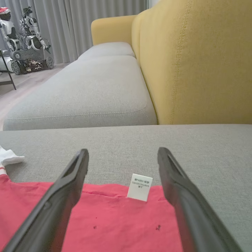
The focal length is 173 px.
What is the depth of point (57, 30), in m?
3.188
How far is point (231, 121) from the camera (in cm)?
51.1
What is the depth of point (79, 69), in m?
1.023
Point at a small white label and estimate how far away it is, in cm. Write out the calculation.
Location: (140, 187)
Edge pixels: (137, 199), (142, 175)
Apparent size = √((142 − 137)² + (199 − 175)²) = 25 px
Actual size ≈ 3.1 cm
Distance = focal length × actual size ÷ apparent size = 173 × 3.1 ÷ 25 = 21.5 cm
